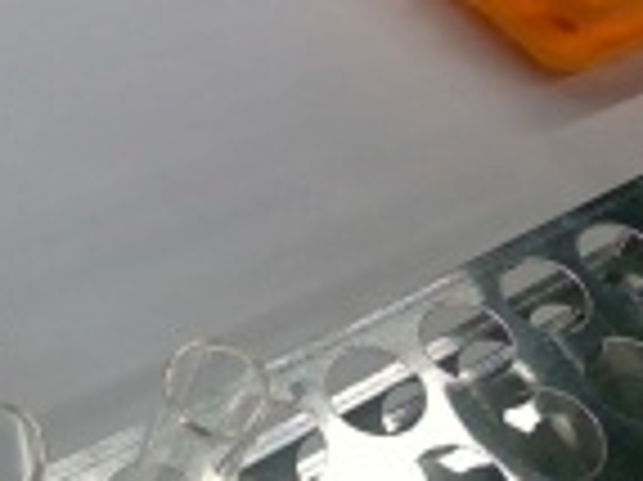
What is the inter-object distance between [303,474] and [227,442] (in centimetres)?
1.4

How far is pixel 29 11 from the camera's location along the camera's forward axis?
0.338 metres

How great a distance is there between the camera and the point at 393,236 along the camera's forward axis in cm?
30.5

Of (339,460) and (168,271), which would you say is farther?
(168,271)

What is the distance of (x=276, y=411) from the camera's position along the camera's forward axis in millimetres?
174

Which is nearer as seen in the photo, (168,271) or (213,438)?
(213,438)

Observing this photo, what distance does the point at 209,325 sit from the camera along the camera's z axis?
0.270 m

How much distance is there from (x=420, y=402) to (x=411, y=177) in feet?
0.497

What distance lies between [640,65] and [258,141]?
16.8 cm

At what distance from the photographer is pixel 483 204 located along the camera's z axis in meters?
0.323

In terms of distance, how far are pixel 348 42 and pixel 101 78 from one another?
96 mm

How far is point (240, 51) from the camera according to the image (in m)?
0.348

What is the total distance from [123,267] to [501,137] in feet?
0.476

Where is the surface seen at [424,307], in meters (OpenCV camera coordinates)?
(0.020, 0.013, 0.196)

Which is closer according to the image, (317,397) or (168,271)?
(317,397)

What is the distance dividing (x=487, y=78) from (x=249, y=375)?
0.220m

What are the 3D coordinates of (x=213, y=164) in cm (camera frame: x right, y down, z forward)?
(-3.5, -2.5, 30.9)

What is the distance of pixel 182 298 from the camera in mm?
274

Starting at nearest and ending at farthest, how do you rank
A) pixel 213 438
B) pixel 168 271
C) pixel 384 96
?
pixel 213 438
pixel 168 271
pixel 384 96

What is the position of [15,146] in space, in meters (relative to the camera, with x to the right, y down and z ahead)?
(-0.096, -0.030, 0.297)

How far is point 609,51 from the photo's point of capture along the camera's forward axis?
1.201ft

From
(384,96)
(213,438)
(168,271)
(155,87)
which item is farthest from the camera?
(384,96)

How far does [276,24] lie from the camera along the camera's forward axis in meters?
0.362
